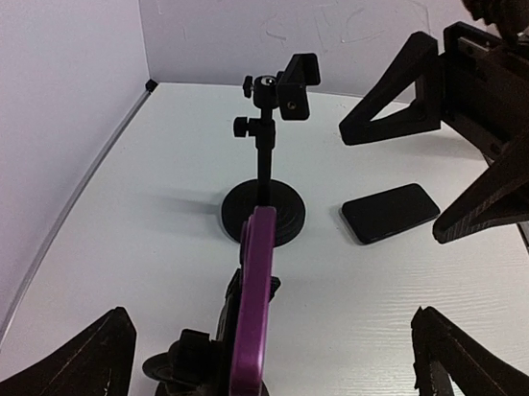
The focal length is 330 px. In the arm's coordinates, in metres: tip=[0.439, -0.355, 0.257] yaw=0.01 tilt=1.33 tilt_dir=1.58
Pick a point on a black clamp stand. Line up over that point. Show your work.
Black clamp stand: pixel (283, 91)
Spot straight below the gripper: (270, 334)
Error right in the picture ≈ 0.011 m
Error up in the picture ≈ 0.214 m
Picture right, in the arm's axes = (cos(yaw), sin(yaw)) = (cos(0.01), sin(0.01)) = (1.000, 0.010)
Picture up, in the arm's axes = (-sin(yaw), cos(yaw)) = (-0.010, 1.000)
Move = error right × picture right + error up × picture up = 0.011 × (1.000, 0.010) + 0.214 × (-0.010, 1.000) = (0.009, 0.214) m
Goal = tip + move = (0.439, -0.355) + (0.009, 0.214) = (0.448, -0.141) m
Length of the move = √(0.009² + 0.214²) = 0.214 m
Lined up to begin with (within 0.02 m)? 0.214 ≥ 0.02, so no
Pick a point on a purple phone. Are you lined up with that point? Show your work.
Purple phone: pixel (257, 232)
Spot straight below the gripper: (270, 334)
Error right in the picture ≈ -0.004 m
Error up in the picture ≈ 0.029 m
Picture right, in the arm's axes = (cos(yaw), sin(yaw)) = (cos(0.01), sin(0.01)) = (1.000, 0.010)
Picture up, in the arm's axes = (-sin(yaw), cos(yaw)) = (-0.010, 1.000)
Move = error right × picture right + error up × picture up = -0.004 × (1.000, 0.010) + 0.029 × (-0.010, 1.000) = (-0.004, 0.029) m
Goal = tip + move = (0.439, -0.355) + (-0.004, 0.029) = (0.435, -0.326) m
Length of the move = √((-0.004)² + 0.029²) = 0.029 m
Lined up (within 0.02 m)? 0.029 ≥ 0.02, so no
